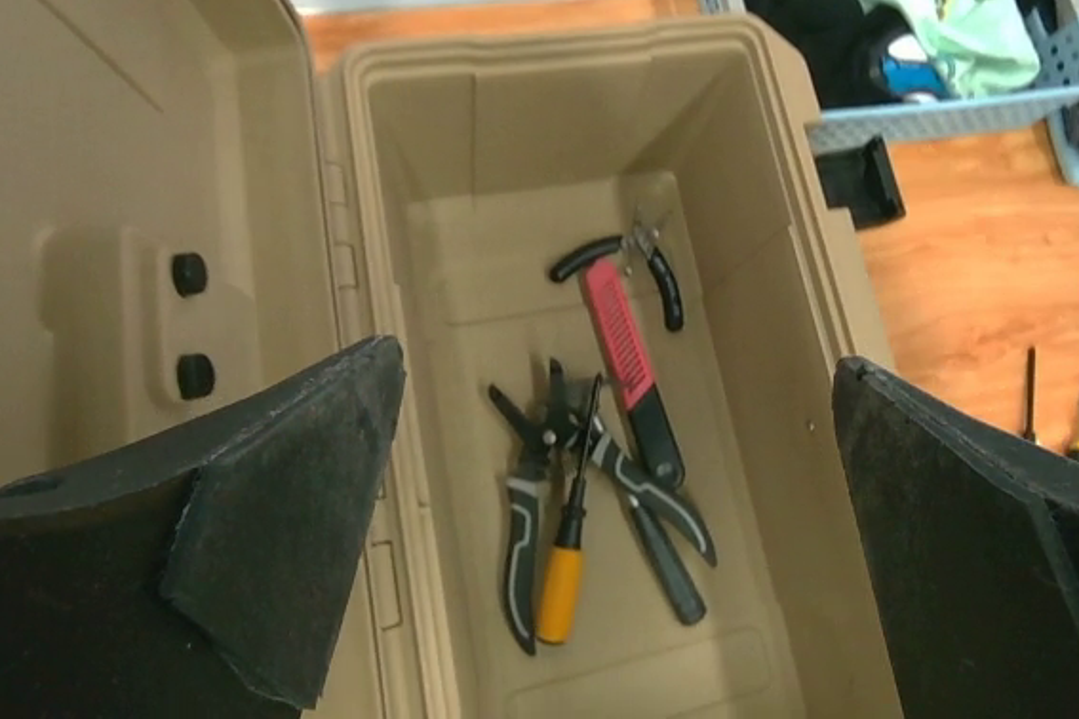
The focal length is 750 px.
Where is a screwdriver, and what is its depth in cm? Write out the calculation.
Position in the image: (556, 613)
Endpoints: (551, 644), (595, 378)
Size in the image = √((595 - 551)² + (644 - 378)²) = 270 px
Actual size ≈ 15.9 cm
Distance = focal length · actual size / size in the image = 750 · 15.9 / 270 = 44.2 cm
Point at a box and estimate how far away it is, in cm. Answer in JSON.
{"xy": [1076, 71], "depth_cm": 57.9}
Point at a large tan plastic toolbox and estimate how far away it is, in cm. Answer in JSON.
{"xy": [442, 238], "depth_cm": 51.0}
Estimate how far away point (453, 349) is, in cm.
48.9
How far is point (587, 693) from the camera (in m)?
0.45
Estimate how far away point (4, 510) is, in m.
0.06
